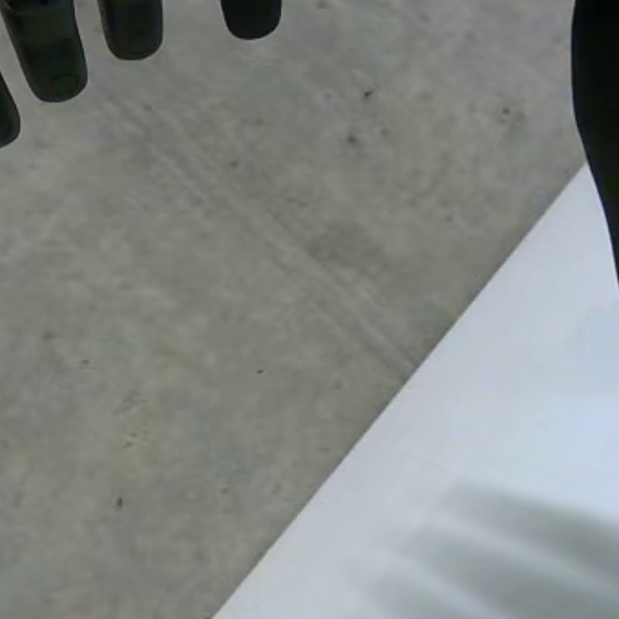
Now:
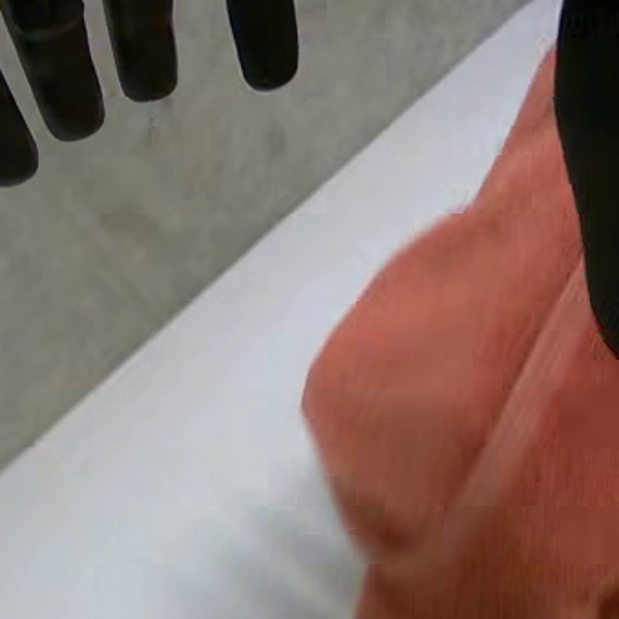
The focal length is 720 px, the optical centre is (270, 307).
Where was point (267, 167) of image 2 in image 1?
[507, 153]
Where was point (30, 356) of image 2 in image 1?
[249, 434]
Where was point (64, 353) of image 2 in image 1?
[290, 424]
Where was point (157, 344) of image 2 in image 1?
[407, 397]
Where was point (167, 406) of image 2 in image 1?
[446, 475]
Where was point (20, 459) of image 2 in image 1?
[255, 568]
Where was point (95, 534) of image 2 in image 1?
out of view
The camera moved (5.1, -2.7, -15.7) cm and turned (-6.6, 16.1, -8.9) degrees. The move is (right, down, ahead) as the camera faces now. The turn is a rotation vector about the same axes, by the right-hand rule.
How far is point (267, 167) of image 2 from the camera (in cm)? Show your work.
Same point in image 1: (507, 153)
Lens distortion: small
Without the rotation = (507, 153) rotated by (6.6, -16.1, 8.9) degrees = (327, 97)
Shift in y = 97 - 167 = -70 px
Pixels from centre = 97 - 307 = -210 px
Depth = (focal length * move down - pixels from centre * move ahead) / shift = (720 * (-2.7) - (-210) * (-15.7)) / (-70) = (-1944 - 3297) / (-70) = -5241 / (-70) = 74.9 cm
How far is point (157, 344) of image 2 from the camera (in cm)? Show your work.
Same point in image 1: (407, 397)
Lens distortion: small
Without the rotation = (407, 397) rotated by (6.6, -16.1, 8.9) degrees = (194, 317)
Shift in x = 194 - 157 = 37 px
Pixels from centre = 194 - 270 = -76 px
Depth = (focal length * move right - pixels from centre * move ahead) / shift = (720 * 5.1 - (-76) * (-15.7)) / 37 = (3672 - 1193.2) / 37 = 2478.8 / 37 = 67.0 cm
